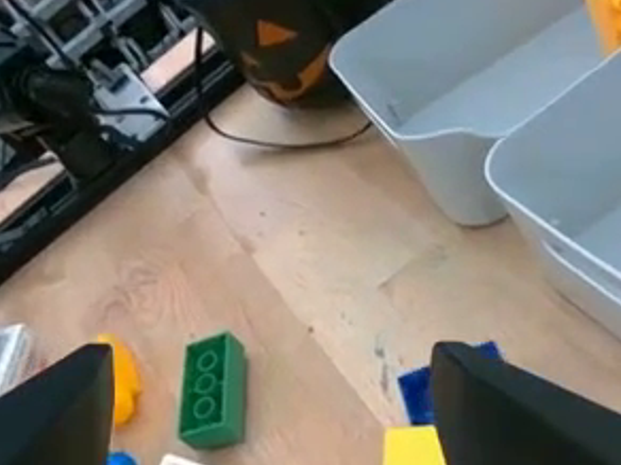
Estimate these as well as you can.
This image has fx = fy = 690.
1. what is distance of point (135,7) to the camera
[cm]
around 209.2 cm
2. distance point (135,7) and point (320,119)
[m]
around 1.747 m
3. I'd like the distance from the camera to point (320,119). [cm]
around 55.1 cm
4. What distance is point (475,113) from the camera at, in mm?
around 468 mm
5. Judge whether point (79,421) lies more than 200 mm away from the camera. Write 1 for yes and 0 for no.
0
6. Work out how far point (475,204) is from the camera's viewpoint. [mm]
around 386 mm
